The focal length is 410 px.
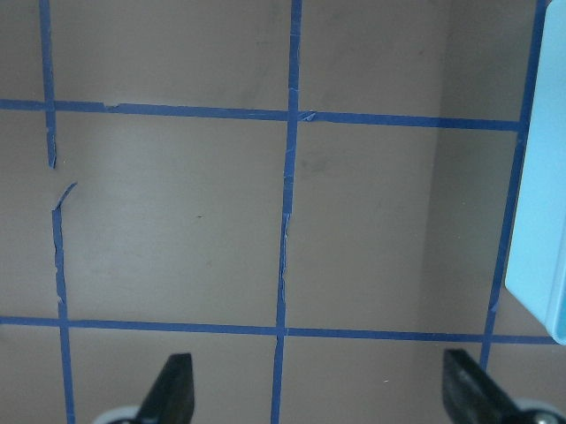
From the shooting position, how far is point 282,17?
397mm

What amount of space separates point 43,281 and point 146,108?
22.7 centimetres

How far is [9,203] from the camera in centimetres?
43.8

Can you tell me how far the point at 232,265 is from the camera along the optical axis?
453 mm

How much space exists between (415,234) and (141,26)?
1.150 feet

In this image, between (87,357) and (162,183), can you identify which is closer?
(162,183)

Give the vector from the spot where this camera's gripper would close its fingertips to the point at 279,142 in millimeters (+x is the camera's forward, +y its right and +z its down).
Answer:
(264, -18, -129)

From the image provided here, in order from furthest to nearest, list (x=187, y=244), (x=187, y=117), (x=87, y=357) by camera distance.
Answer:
(x=87, y=357)
(x=187, y=244)
(x=187, y=117)

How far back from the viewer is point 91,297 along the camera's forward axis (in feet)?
1.513

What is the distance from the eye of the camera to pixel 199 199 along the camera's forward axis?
1.433 ft

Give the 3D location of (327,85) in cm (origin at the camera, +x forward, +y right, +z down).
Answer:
(41.1, 4.3, -12.7)

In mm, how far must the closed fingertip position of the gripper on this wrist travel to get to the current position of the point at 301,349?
331

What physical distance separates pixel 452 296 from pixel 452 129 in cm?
18.5

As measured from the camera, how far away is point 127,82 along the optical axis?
0.411m

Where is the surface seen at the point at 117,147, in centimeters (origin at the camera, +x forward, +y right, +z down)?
(42.5, -17.3, -6.7)

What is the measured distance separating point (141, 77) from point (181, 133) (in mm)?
66

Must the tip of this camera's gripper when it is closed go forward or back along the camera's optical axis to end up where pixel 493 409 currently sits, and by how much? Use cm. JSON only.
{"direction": "back", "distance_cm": 5.0}

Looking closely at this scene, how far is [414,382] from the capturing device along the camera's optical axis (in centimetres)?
48.5

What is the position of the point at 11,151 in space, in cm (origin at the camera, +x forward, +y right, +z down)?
(42.6, -28.5, -6.3)

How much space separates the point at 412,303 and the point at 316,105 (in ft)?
0.799

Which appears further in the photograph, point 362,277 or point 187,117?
point 362,277

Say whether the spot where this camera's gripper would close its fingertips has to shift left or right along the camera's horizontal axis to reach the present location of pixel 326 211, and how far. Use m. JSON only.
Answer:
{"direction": "right", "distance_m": 0.033}

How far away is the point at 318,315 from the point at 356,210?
0.420 feet

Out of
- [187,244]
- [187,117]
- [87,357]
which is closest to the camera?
[187,117]

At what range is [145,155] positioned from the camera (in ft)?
1.400

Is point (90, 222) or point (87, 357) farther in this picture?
point (87, 357)

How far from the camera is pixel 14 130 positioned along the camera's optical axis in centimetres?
42.1
